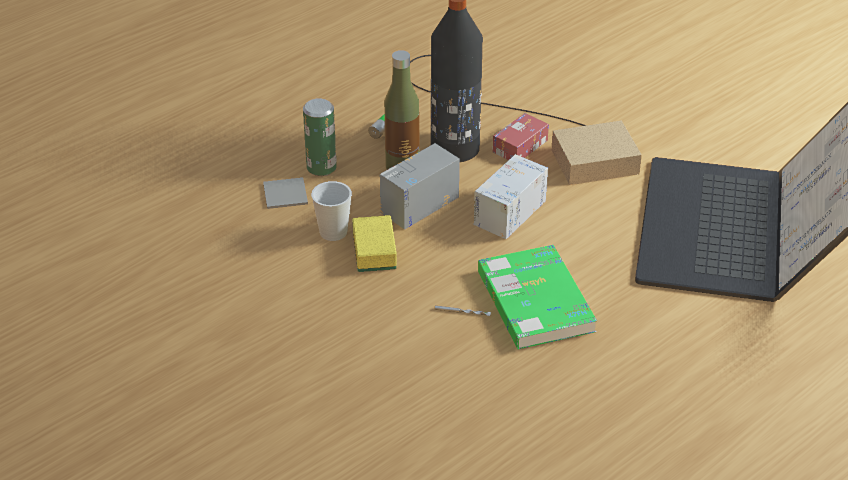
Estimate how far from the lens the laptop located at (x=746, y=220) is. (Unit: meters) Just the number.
2.51
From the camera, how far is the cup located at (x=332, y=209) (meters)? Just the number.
2.44
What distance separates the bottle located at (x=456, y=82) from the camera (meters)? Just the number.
2.55
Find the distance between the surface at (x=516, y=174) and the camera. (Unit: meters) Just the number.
2.51
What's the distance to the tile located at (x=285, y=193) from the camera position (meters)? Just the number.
2.58
